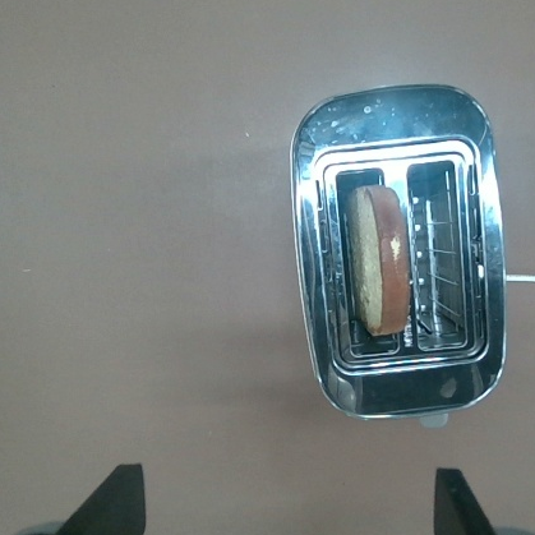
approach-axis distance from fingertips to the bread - 6 in.
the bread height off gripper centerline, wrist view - 3 in up.
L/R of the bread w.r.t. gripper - Right.
